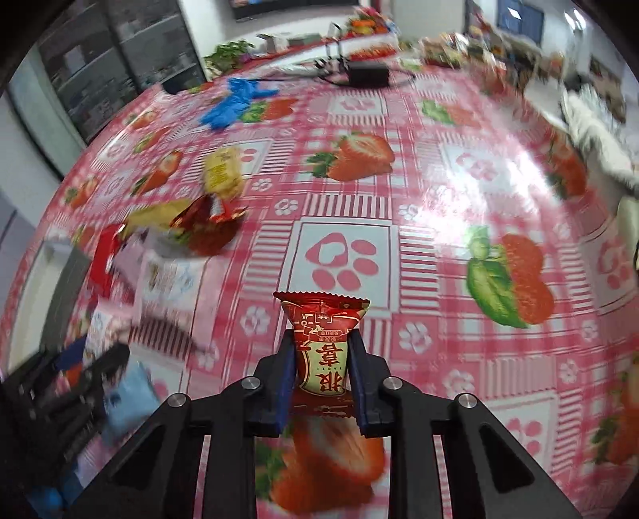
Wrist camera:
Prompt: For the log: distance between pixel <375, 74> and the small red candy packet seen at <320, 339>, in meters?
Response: 0.38m or so.

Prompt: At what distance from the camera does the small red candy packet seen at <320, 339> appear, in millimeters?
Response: Roughly 104mm from the viewpoint.

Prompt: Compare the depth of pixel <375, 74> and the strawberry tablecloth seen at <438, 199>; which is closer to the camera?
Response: That's the strawberry tablecloth seen at <438, 199>.

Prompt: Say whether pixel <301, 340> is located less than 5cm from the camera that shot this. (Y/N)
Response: N

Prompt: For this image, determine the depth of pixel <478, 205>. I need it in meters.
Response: 0.17m from the camera.

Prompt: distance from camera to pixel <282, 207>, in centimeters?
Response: I'd estimate 19cm.

